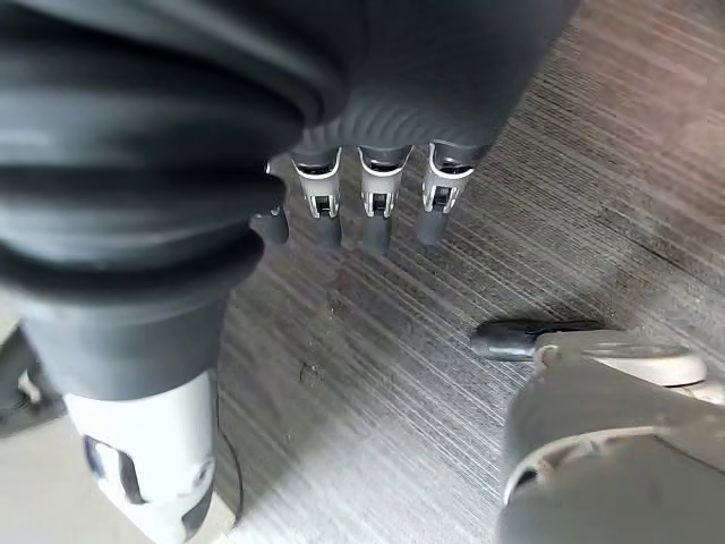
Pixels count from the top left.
Estimate how far from the lens the spot at (637, 504) is. Round it. Tell me briefly. -> Approximately 6 in.
ok so the spot at (127, 459) and the spot at (521, 343), which one is further away from the camera in this shot
Tell me briefly. -> The spot at (521, 343) lies farther out.
Less than 5 in between the lens and the spot at (655, 443)? Yes or no? -> no
distance from the spot at (223, 244) to the spot at (700, 142)? Round it. Tell me briefly. -> Around 25 in.
